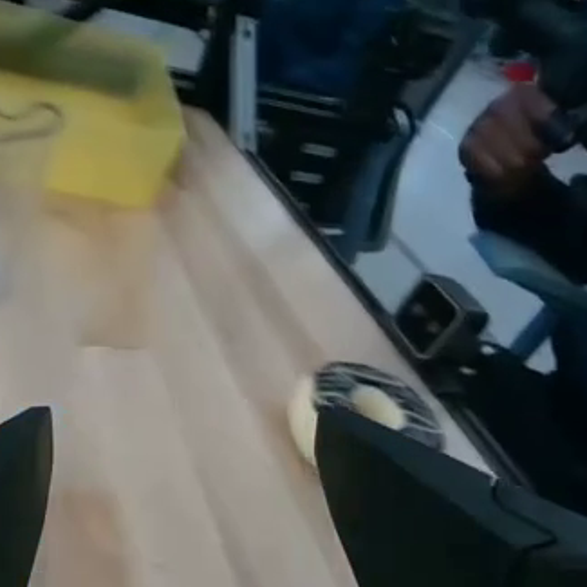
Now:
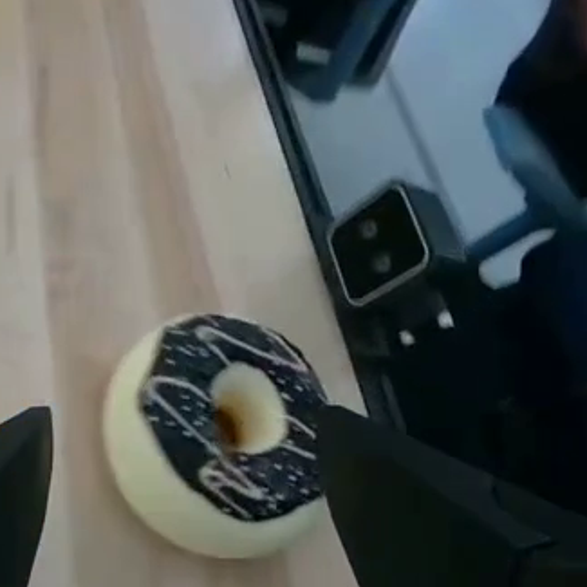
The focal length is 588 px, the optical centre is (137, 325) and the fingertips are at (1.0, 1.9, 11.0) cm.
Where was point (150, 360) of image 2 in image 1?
[313, 385]
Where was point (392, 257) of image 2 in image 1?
[439, 322]
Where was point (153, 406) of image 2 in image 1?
[321, 405]
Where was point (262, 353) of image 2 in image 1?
[375, 378]
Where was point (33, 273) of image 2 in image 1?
[219, 360]
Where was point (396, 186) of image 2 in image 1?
[426, 277]
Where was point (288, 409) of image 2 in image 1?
[402, 407]
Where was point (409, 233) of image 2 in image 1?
[444, 303]
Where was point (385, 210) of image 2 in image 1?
[423, 294]
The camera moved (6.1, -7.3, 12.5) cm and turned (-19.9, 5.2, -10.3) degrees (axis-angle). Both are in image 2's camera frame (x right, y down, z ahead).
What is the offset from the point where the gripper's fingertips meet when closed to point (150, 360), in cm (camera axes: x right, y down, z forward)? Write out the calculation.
Match in image 1: (313, 385)
Lens distortion: small
Corrected for the turn = (313, 385) rotated by (19.9, -5.2, 10.3) degrees = (263, 206)
Parallax in y = 206 - 360 = -154 px
Pixels from centre = 206 - 325 = -119 px
Depth = (focal length · move down - pixels from centre · move ahead) / parallax = (588 · (-7.3) - (-119) · 12.5) / (-154) = (-4292.4 - (-1487.5)) / (-154) = -2804.9 / (-154) = 18.2 cm
Right of the camera = (x - centre x) · depth / focal length = (150 - 137) · 18.2 / 588 = 0.4 cm
Down from the camera = (y - centre y) · depth / focal length = (360 - 325) · 18.2 / 588 = 1.1 cm
From the fingertips = (right, down, depth) - fingertips = (0.4, 1.1, 18.2) - (1.0, 1.9, 11.0) = (-0.6, -0.8, 7.2) cm
Between the fingers? no
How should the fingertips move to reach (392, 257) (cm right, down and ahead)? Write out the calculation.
Match in image 1: (439, 322)
Lens distortion: small
Corrected for the turn = (439, 322) rotated by (19.9, -5.2, 10.3) degrees = (401, 166)
Parallax in y = 166 - 257 = -91 px
Pixels from centre = 166 - 325 = -159 px
Depth = (focal length · move down - pixels from centre · move ahead) / parallax = (588 · (-7.3) - (-159) · 12.5) / (-91) = (-4292.4 - (-1987.5)) / (-91) = -2304.9 / (-91) = 25.3 cm
Right of the camera = (x - centre x) · depth / focal length = (392 - 137) · 25.3 / 588 = 11.0 cm
Down from the camera = (y - centre y) · depth / focal length = (257 - 325) · 25.3 / 588 = -2.9 cm
From the fingertips = (right, down, depth) - fingertips = (11.0, -2.9, 25.3) - (1.0, 1.9, 11.0) = (10.0, -4.8, 14.3) cm
Between the fingers? no
